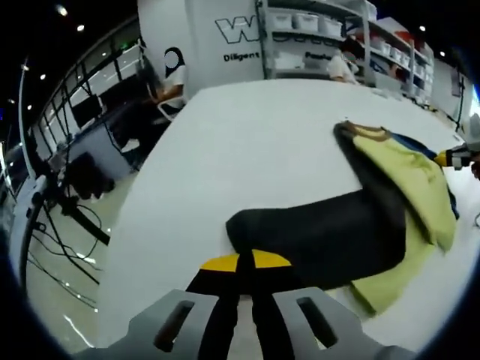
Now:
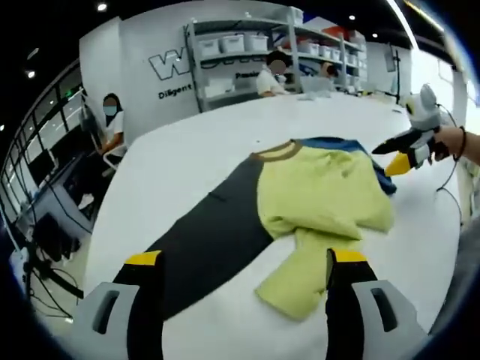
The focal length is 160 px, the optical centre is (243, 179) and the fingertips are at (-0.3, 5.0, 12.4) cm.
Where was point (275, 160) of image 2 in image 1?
[369, 138]
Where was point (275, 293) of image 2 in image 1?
[370, 285]
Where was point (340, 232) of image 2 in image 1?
[428, 232]
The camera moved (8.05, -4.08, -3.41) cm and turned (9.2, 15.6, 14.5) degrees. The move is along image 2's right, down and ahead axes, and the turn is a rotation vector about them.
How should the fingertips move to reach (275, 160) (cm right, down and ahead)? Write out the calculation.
Same point in image 1: (369, 138)
Lens distortion: too large to triangulate
Depth by eye ≈ 34.0 cm
Right of the camera ≈ 7.1 cm
Down from the camera ≈ -4.2 cm
Offset = (right, down, depth) - fingertips = (7.1, -4.2, 34.0) - (-0.3, 5.0, 12.4) = (7.4, -9.2, 21.6) cm
Between the fingers? no
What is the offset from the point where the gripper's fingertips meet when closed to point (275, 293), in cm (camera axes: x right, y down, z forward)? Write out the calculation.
Same point in image 1: (370, 285)
Lens distortion: too large to triangulate
Depth by eye ≈ 13.1 cm
Right of the camera ≈ 3.3 cm
Down from the camera ≈ 11.8 cm
Offset = (right, down, depth) - fingertips = (3.3, 11.8, 13.1) - (-0.3, 5.0, 12.4) = (3.6, 6.8, 0.7) cm
Between the fingers? no
